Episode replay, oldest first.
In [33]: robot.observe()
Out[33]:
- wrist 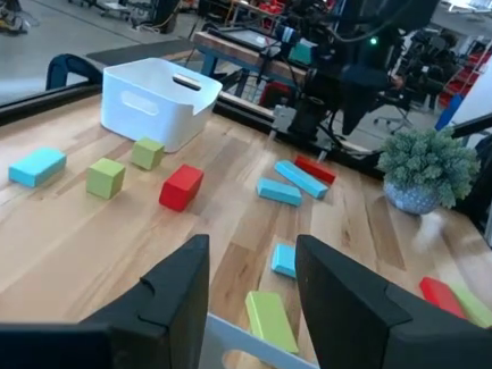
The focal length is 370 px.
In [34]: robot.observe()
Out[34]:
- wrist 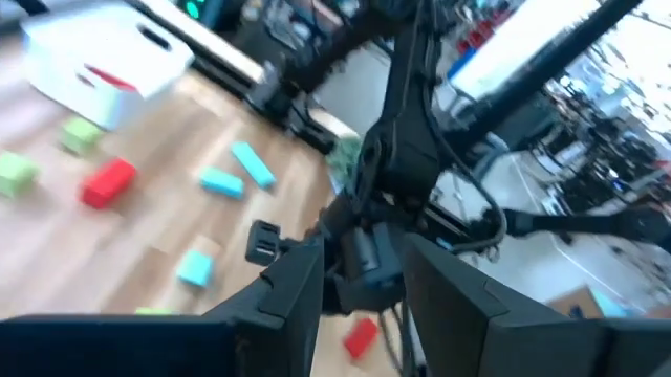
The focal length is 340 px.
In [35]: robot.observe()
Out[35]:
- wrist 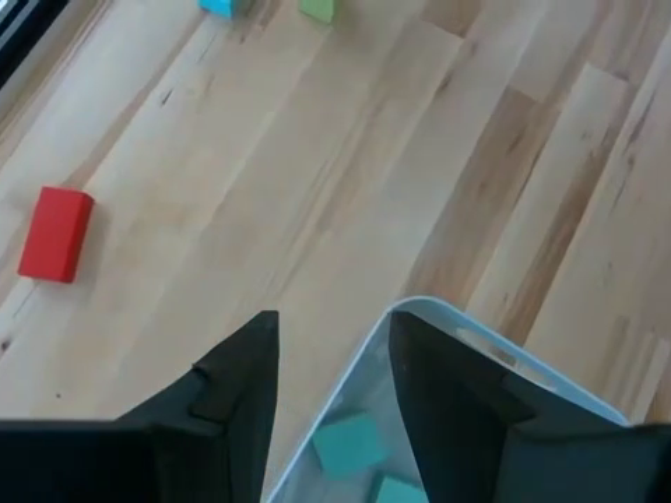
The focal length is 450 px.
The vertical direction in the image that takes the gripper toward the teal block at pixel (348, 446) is down.
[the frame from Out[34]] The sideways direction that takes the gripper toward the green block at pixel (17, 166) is left.
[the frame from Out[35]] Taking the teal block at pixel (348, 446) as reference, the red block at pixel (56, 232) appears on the left side in the photo.
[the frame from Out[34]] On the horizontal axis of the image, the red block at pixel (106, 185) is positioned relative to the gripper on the left.
